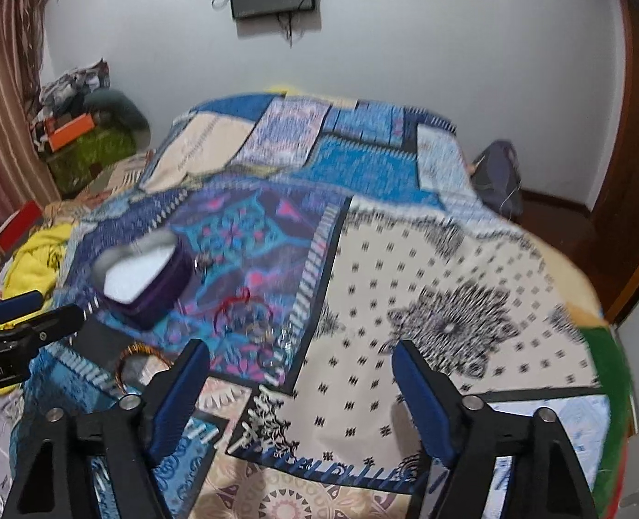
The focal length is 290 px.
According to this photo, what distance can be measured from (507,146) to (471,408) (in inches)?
62.53

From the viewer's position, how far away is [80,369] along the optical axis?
0.16 metres

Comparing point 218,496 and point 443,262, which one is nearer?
point 218,496

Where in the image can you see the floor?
(560, 231)

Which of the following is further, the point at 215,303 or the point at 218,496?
the point at 215,303

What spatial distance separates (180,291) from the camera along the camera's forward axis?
0.23m

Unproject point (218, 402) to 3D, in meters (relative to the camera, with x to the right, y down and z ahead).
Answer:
(-0.066, 0.095, 0.165)

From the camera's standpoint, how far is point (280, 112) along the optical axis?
0.68m

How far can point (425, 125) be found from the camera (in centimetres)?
63.9

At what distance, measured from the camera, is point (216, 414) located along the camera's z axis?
0.16 meters

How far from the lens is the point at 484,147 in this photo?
1.31m

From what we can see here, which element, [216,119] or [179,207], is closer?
[179,207]

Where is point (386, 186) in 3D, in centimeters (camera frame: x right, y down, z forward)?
(12.0, -13.1, 48.8)

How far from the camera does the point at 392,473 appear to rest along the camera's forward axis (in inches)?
4.79

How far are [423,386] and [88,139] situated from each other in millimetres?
1764

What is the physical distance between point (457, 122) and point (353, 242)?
1.41 m

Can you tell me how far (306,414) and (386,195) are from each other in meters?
0.36

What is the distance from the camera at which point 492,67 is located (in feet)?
3.27
